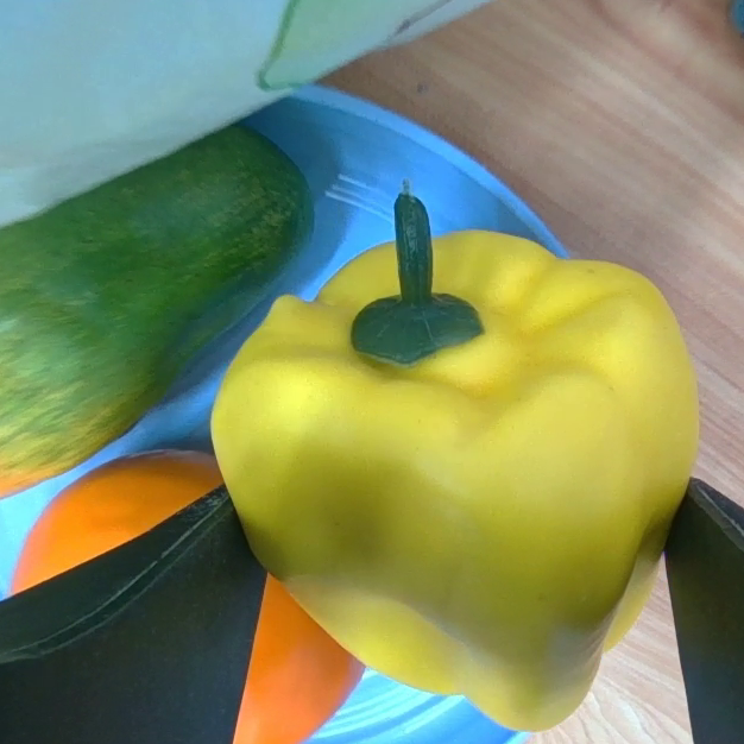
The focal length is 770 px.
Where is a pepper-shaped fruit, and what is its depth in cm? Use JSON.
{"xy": [461, 466], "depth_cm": 10.2}
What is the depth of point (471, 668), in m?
0.122
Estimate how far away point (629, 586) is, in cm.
12.4
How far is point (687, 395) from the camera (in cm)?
12.3
